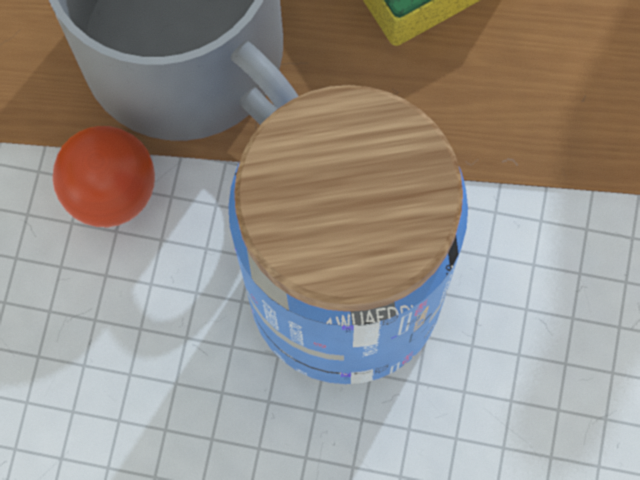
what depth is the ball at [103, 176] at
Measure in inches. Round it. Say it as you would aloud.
twenty-three inches
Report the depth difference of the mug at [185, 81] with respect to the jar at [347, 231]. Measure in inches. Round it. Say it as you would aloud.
four inches
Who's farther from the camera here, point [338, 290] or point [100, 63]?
point [100, 63]
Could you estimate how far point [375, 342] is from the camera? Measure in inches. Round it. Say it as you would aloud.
twenty inches
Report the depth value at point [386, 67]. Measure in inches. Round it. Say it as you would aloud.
twenty-five inches
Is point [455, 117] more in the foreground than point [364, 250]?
nope
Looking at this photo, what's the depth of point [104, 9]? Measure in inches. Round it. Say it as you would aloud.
twenty-five inches
